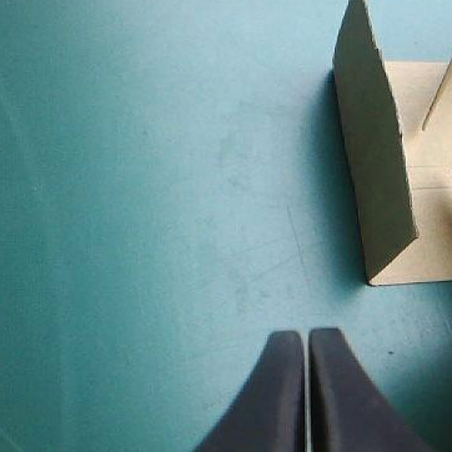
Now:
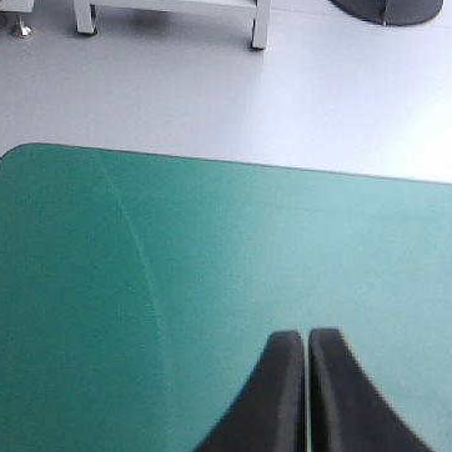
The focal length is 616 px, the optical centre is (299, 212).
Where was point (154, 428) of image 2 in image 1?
[20, 192]
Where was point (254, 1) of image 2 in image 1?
out of view
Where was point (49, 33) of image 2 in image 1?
out of view
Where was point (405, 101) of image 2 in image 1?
out of view
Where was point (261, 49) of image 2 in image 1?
out of view
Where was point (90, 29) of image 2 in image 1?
out of view
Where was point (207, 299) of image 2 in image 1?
[52, 47]
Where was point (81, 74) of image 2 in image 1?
out of view
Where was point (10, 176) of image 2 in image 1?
out of view
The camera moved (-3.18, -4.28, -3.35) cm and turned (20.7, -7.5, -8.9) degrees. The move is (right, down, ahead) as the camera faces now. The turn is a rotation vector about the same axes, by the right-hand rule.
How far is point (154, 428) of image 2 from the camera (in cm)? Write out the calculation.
Match in image 1: (20, 192)
Lens distortion: small
Without the rotation = (20, 192) rotated by (-20.7, 7.5, 8.9) degrees = (92, 379)
Shift in x = 92 − 154 = -62 px
Pixels from centre = 92 − 299 = -207 px
Depth = (focal length × move right − pixels from centre × move ahead) / shift = (616 × (-3.18) − (-207) × (-3.35)) / (-62) = (-1958.88 − 693.45) / (-62) = -2652.33 / (-62) = 42.8 cm
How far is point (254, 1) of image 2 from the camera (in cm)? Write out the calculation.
Match in image 1: out of view, so can't triangulate
Estimated depth ≈ 211.8 cm
